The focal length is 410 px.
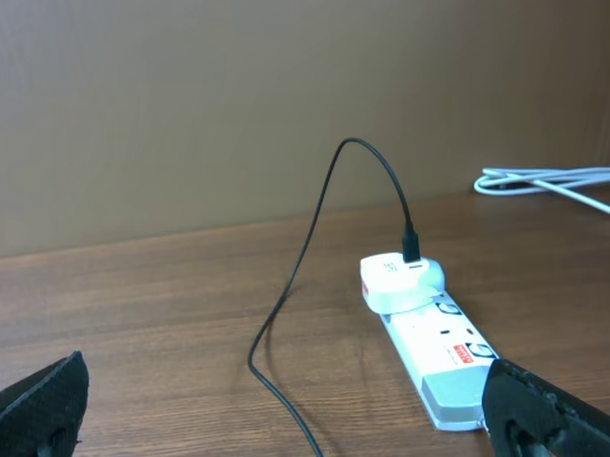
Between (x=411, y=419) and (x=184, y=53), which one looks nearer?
(x=411, y=419)

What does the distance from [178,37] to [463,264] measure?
443 mm

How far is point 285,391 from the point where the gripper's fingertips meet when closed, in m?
0.252

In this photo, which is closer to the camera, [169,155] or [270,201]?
[169,155]

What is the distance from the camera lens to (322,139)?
0.591m

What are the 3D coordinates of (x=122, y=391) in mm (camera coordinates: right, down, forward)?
(-156, 139, 343)

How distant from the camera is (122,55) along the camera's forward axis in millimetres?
518

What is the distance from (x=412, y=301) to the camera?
354 mm

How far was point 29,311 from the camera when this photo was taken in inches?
18.63

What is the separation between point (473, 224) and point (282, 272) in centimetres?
25.8

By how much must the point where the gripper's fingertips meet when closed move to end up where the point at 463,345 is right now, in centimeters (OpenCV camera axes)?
(12.5, 5.5, 22.4)

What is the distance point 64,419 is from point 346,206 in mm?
572

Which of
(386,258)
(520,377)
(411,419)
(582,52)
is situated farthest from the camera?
(582,52)

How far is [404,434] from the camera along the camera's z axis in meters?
0.283

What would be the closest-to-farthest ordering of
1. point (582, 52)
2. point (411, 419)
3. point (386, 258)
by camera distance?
point (411, 419) < point (386, 258) < point (582, 52)

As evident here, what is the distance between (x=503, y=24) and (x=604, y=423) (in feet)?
1.970

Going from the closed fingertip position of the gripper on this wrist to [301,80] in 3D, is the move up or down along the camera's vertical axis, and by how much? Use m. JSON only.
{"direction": "up", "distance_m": 0.234}

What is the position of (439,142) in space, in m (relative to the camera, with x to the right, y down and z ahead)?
(0.195, -0.125, 0.608)

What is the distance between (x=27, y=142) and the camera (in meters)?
0.554

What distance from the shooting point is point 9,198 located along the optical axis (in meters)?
0.586

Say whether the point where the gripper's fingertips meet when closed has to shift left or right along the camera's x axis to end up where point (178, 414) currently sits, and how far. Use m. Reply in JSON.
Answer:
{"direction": "left", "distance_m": 0.094}

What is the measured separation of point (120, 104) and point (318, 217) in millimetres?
317

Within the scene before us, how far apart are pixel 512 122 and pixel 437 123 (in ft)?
0.361

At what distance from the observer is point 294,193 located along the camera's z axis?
0.623m

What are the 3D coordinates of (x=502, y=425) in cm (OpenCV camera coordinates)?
(4.2, 4.2, 8.9)

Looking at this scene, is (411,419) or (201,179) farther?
(201,179)

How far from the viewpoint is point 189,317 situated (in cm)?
42.9
